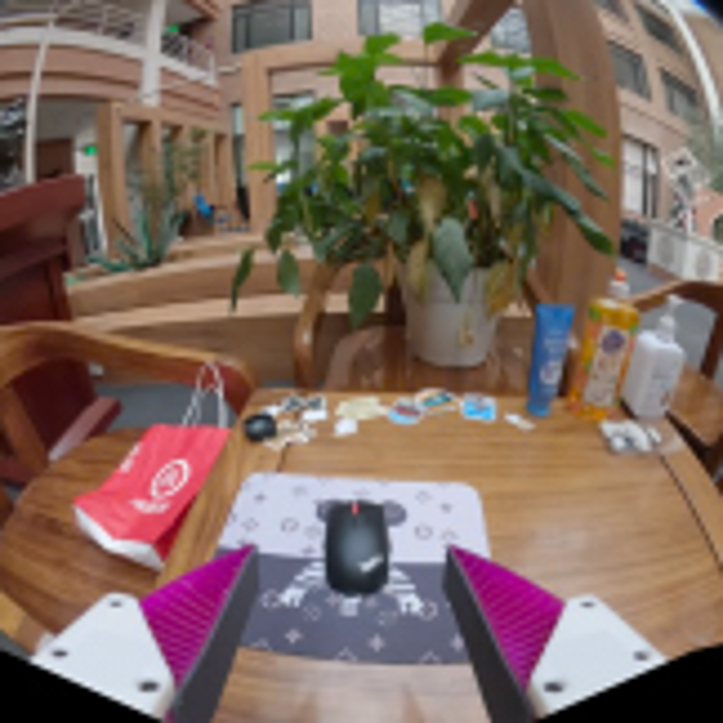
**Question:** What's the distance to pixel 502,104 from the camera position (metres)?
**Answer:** Around 0.648 metres.

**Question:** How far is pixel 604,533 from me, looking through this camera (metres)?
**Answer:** Around 0.321 metres.

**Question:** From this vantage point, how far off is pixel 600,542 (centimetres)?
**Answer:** Around 31.2 centimetres.

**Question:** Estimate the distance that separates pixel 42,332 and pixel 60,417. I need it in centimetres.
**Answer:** Around 76.7 centimetres.

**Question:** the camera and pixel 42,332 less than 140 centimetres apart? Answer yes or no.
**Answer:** Yes.

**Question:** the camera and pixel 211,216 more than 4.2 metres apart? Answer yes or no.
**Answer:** Yes.

